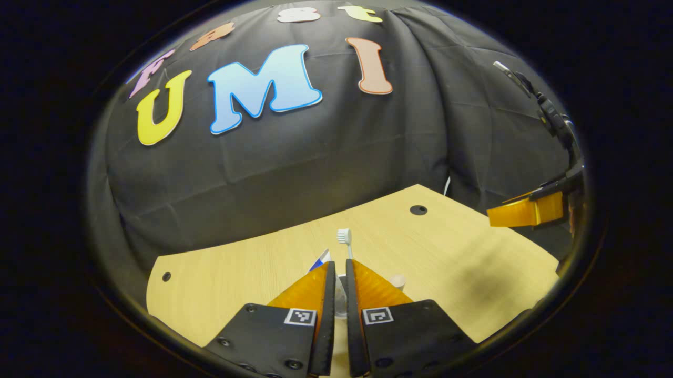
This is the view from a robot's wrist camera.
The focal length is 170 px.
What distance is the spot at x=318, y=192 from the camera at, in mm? 610
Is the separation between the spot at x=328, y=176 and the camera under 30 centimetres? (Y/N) N.
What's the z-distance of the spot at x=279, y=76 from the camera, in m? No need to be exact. 0.43
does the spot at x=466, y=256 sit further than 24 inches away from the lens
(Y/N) N.
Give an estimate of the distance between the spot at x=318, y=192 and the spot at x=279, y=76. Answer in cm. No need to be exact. 51
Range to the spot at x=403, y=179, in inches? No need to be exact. 30
